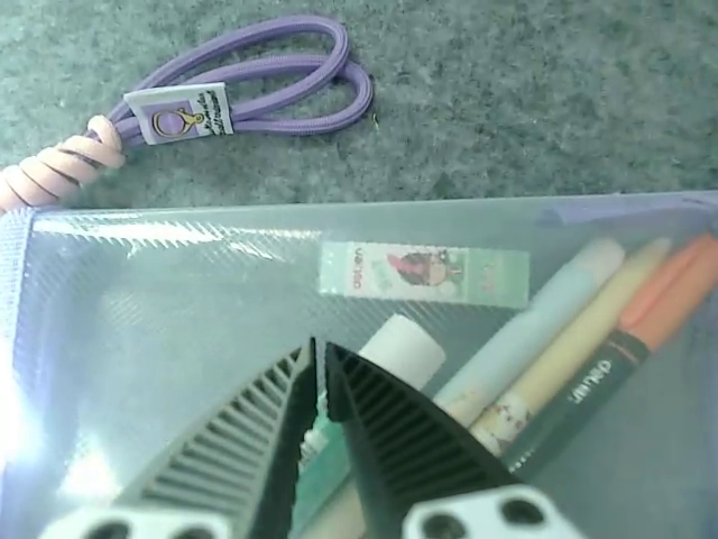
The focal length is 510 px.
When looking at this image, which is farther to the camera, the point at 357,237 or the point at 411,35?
the point at 411,35

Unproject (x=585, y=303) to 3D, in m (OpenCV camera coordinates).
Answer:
(0.069, 0.010, 0.155)

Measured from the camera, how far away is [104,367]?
0.15 m

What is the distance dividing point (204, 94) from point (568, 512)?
0.17 meters

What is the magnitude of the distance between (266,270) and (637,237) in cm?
11.9

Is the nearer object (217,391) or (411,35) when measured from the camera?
(217,391)

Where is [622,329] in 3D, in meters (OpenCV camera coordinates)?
(0.079, 0.018, 0.152)

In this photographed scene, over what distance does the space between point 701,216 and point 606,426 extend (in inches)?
2.94

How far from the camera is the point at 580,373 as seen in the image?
0.498 feet

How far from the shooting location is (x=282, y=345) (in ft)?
0.51

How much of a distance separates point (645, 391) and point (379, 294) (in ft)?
0.28

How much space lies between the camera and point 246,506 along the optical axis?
7.9 cm

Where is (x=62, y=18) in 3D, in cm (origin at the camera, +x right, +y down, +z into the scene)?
(-11.0, -9.3, 18.7)

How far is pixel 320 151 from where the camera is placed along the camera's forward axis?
17.4cm

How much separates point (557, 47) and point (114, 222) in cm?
16.7

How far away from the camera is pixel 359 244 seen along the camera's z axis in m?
0.17

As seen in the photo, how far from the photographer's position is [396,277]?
16.1 cm

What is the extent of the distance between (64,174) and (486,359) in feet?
0.46

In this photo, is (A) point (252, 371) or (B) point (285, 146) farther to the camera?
(B) point (285, 146)

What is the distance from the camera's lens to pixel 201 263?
16.3cm

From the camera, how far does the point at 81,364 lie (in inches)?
6.05
